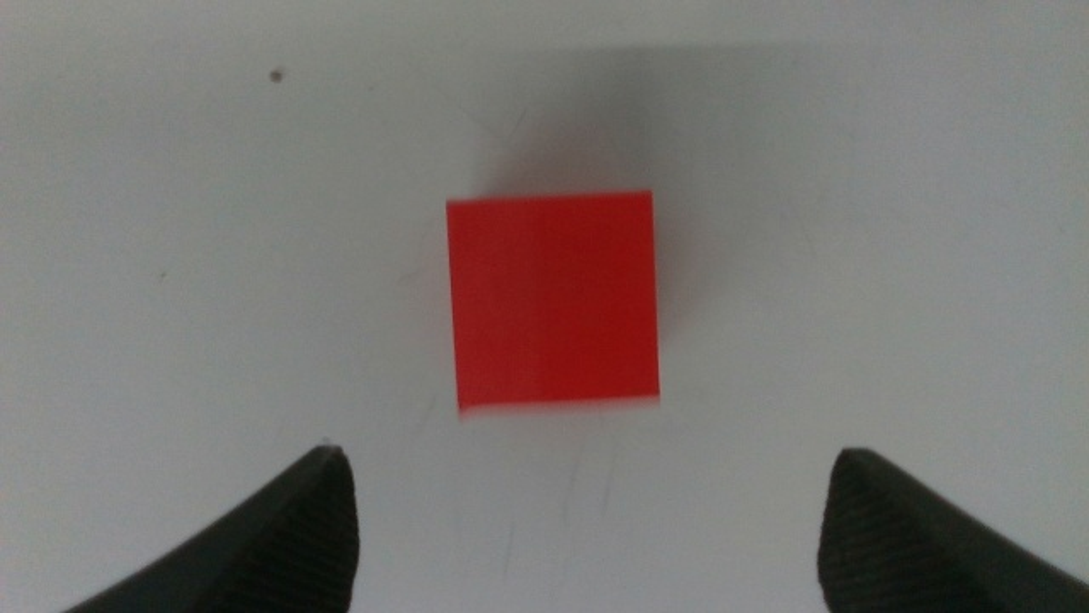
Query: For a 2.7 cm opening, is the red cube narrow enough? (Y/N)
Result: N.
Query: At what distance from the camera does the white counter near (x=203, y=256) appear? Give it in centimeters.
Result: 23.3 cm.
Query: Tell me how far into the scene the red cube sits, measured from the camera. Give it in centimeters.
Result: 17.4 cm.
